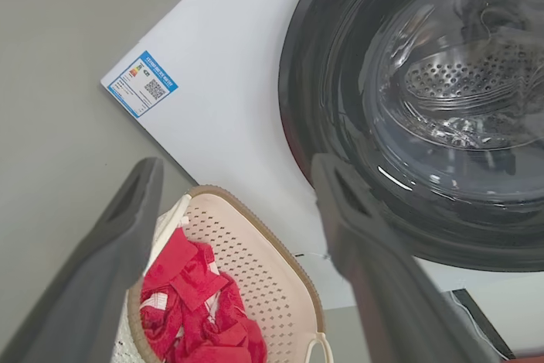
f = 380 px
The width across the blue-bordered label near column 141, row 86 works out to 68 mm.
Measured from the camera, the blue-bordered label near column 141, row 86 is 575 mm away.
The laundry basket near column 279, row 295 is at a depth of 559 mm.
